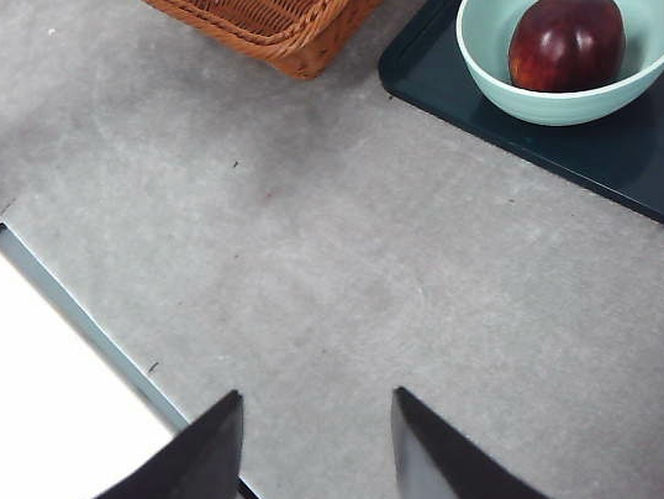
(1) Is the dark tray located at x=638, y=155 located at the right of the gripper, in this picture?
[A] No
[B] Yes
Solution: B
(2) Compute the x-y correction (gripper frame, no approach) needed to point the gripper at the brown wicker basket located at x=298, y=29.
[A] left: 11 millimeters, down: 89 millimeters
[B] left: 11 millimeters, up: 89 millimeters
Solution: B
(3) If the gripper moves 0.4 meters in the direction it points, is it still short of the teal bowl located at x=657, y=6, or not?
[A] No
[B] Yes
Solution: A
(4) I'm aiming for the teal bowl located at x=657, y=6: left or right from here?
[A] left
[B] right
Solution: B
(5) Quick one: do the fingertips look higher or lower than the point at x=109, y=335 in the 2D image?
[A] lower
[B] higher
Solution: A
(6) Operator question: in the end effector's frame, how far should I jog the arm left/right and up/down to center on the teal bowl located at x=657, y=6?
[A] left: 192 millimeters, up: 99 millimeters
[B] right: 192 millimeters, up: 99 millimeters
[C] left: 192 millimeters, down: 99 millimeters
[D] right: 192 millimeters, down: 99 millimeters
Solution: B
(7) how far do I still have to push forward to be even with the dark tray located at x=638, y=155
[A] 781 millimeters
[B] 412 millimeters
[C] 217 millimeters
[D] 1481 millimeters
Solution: C
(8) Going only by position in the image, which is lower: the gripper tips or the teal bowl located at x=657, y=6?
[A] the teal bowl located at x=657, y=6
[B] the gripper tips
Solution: B
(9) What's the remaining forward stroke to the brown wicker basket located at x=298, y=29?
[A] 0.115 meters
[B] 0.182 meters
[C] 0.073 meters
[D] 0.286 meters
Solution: D
